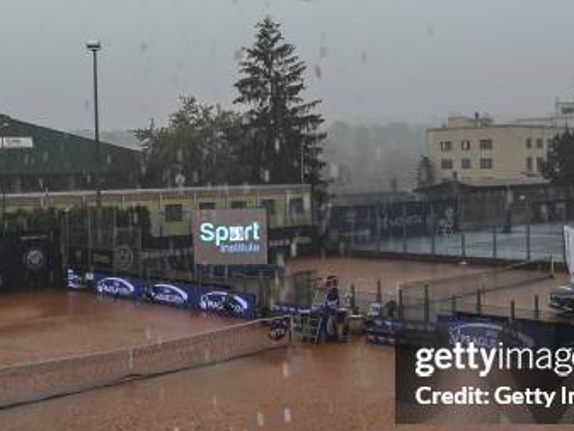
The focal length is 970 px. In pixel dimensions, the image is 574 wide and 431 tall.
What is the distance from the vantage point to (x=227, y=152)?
242ft

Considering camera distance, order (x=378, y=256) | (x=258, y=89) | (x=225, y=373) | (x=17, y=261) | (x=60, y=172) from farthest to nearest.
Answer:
(x=258, y=89) → (x=60, y=172) → (x=378, y=256) → (x=17, y=261) → (x=225, y=373)

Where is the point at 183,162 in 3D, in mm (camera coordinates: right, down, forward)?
(-7461, -3782, 69911)

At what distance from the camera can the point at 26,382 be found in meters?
19.5

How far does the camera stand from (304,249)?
154ft

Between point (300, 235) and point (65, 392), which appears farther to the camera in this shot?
point (300, 235)

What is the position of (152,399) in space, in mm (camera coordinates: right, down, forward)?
(-2602, 3558, 18624)

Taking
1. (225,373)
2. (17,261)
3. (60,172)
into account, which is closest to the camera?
(225,373)

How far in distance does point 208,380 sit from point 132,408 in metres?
2.55

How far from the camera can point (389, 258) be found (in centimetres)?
4405

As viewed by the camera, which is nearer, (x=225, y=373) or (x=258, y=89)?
(x=225, y=373)

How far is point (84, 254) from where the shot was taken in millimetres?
36683

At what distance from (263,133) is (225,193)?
2210 centimetres

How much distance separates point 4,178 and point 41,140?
697 centimetres

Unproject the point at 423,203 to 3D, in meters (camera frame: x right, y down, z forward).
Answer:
(7.23, -0.63, 51.32)

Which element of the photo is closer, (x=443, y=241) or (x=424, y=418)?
(x=424, y=418)

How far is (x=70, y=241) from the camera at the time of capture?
38437mm

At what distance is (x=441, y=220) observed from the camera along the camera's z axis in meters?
52.4

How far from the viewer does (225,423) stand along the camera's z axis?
54.6 feet

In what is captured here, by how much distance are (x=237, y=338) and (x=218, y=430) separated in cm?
713

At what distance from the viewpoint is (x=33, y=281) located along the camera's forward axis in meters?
37.0

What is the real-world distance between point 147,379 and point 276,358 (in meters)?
3.30

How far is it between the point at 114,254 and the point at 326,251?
14.0 m
